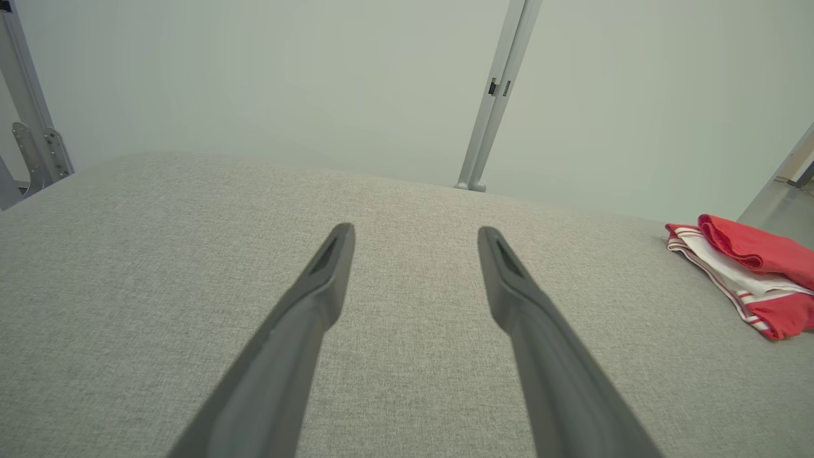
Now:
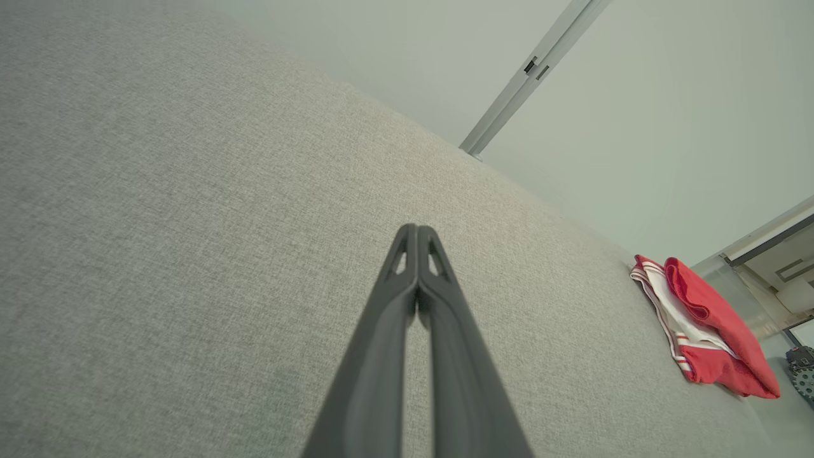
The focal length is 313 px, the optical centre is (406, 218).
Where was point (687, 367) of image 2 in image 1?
[763, 326]
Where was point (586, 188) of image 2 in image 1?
[598, 172]
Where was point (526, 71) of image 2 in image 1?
[491, 93]
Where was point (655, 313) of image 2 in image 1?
[708, 278]
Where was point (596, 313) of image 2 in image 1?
[636, 304]
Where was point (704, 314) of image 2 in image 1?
[758, 262]
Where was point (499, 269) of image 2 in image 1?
hidden
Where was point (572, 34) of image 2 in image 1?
[518, 46]
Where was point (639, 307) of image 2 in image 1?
[687, 279]
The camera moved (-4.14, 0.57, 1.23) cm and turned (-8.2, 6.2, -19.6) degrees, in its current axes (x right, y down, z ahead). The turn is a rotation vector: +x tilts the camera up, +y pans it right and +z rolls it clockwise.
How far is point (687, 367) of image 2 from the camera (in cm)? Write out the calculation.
In image 1: (763, 326)
Lens distortion: too large to triangulate
Estimated depth ≈ 35.4 cm
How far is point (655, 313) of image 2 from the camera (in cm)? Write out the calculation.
In image 1: (708, 278)
Lens distortion: too large to triangulate
Estimated depth ≈ 42.2 cm
